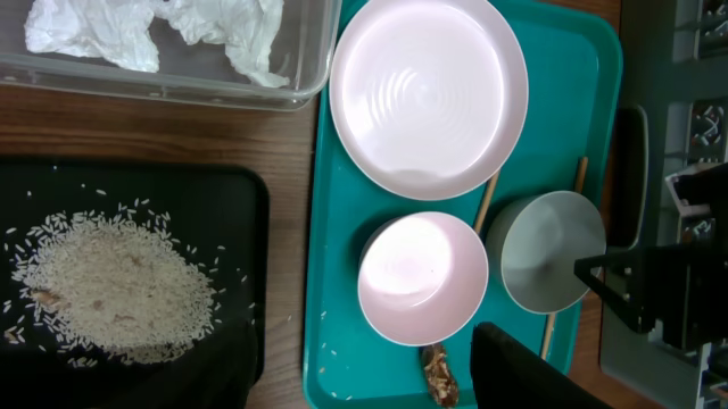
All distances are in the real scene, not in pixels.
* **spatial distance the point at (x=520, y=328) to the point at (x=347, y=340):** 197 millimeters.
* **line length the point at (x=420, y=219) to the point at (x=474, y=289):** 82 millimeters.
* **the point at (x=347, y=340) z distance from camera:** 358 millimeters.
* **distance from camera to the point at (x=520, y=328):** 409 millimeters.
